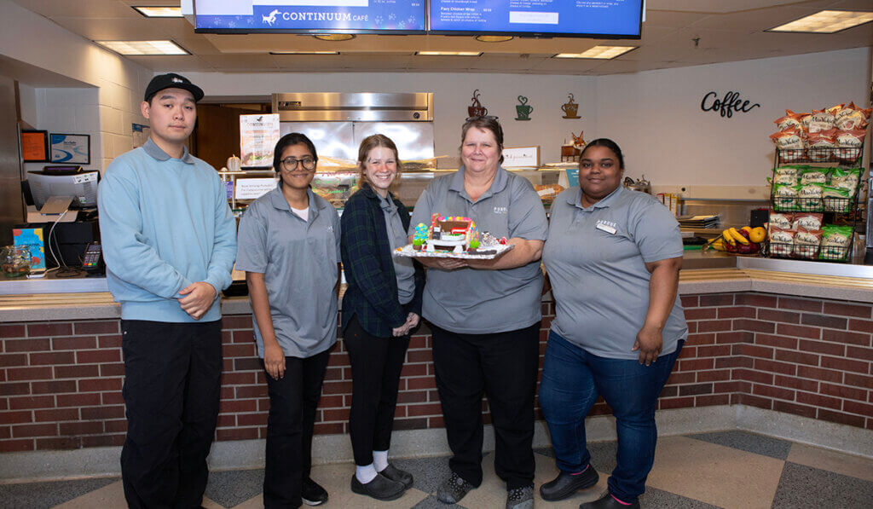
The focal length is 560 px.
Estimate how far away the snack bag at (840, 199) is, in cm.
297.1
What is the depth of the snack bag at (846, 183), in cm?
293.8
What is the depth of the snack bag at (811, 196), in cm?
303.5
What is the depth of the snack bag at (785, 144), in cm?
304.9
